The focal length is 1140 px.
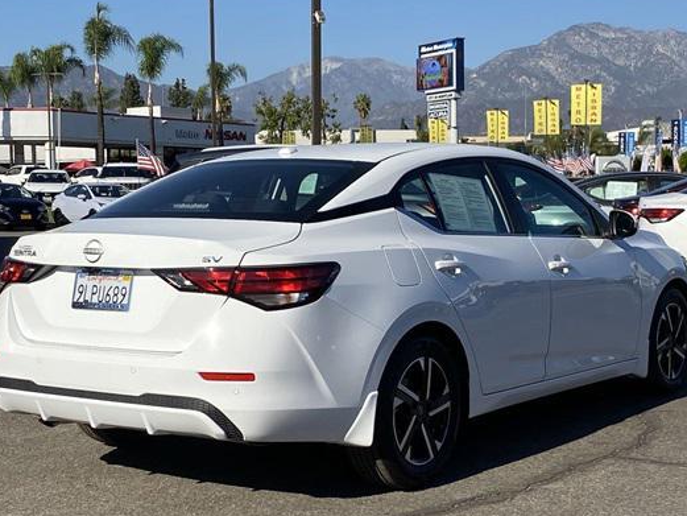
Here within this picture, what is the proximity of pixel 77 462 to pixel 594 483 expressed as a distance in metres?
2.59

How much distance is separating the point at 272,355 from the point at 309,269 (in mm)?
393

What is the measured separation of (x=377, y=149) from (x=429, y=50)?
3389 centimetres

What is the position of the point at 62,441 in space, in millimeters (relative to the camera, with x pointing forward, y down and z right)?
(6267, 1011, -1549)

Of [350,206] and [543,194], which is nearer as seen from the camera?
[350,206]

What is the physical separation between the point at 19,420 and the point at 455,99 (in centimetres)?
2899

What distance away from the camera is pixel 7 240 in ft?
87.9

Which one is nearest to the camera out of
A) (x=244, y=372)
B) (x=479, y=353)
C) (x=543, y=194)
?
(x=244, y=372)

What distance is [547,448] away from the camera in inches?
239

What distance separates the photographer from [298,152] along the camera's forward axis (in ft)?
19.6

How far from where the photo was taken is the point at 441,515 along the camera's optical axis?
487cm

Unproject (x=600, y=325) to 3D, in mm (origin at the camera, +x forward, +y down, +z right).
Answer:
(6551, 388, 1484)

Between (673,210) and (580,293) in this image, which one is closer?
(580,293)

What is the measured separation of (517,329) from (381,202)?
1.06 meters

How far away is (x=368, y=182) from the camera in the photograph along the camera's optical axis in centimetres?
538

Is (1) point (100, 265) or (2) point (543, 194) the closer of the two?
(1) point (100, 265)

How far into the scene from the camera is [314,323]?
469 cm

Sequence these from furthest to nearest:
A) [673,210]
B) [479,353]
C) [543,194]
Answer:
1. [673,210]
2. [543,194]
3. [479,353]

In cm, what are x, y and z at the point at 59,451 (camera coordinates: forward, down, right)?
(602, 103, -150)

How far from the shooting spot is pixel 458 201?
19.1 ft

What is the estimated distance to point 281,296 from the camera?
4.65 m

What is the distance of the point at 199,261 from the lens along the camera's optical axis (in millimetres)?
4696

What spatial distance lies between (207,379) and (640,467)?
7.69ft
